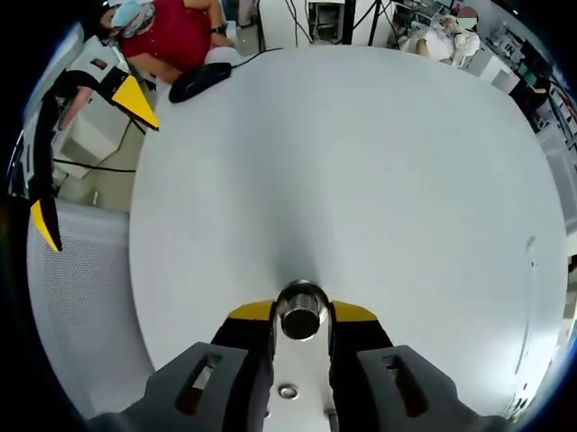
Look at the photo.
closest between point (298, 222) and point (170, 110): point (298, 222)
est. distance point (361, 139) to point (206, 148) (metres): 0.17
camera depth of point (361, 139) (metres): 0.18
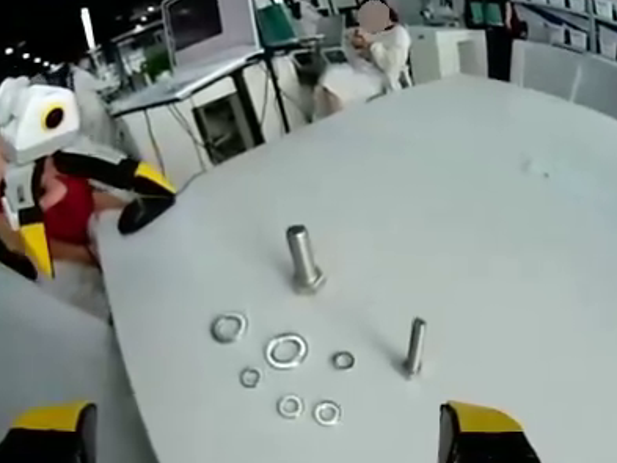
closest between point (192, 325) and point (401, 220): point (192, 325)
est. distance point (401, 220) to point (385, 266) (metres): 0.08
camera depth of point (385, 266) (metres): 0.33
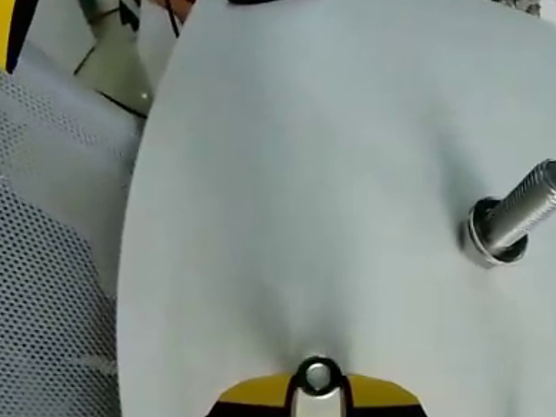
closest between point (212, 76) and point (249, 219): point (249, 219)
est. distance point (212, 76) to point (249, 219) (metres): 0.14
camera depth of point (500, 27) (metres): 0.26
